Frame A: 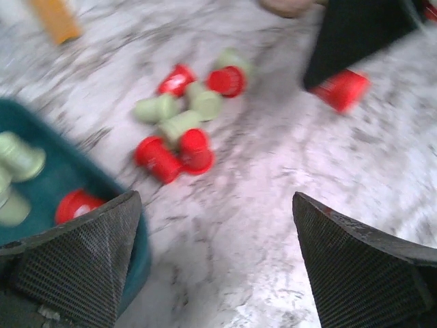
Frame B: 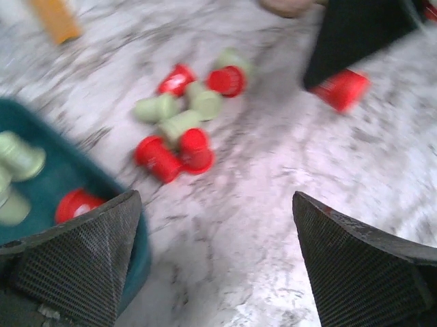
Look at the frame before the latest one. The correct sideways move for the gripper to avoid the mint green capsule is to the right.
